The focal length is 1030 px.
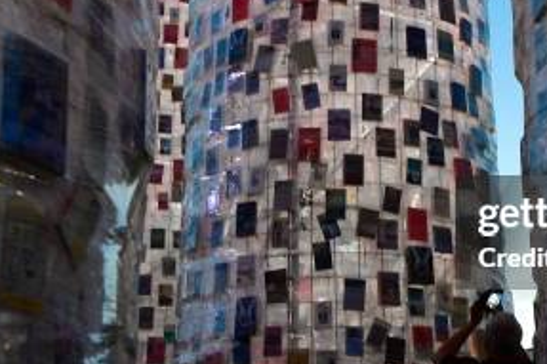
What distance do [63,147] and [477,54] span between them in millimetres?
11864

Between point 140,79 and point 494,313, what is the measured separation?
2.01 meters

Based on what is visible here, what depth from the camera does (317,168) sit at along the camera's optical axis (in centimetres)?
1373

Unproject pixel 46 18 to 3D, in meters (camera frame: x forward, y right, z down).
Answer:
(4.26, -0.92, -0.67)

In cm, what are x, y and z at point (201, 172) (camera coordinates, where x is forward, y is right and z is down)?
(1483, -102, -14)

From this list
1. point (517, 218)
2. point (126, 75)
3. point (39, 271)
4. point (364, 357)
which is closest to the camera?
point (39, 271)

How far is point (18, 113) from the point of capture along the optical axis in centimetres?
399

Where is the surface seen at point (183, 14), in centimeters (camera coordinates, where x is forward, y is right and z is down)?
(2367, -205, -384)

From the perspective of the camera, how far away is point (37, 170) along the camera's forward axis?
4.05 meters

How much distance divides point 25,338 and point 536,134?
4758 millimetres

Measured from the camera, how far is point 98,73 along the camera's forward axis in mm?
4594

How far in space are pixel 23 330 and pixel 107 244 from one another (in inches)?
28.7

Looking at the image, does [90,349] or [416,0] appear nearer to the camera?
[90,349]

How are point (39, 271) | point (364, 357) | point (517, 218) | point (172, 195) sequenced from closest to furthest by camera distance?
point (39, 271) → point (517, 218) → point (364, 357) → point (172, 195)

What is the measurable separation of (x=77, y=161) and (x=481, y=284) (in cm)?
364

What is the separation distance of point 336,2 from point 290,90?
4.60 ft

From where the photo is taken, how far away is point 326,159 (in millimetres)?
13737

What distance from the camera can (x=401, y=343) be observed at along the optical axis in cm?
1324

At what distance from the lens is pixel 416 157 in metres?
13.8

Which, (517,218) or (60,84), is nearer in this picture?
(60,84)

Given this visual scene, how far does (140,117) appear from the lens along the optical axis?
16.3ft

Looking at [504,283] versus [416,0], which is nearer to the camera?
[504,283]

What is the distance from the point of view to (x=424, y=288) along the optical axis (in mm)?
13560
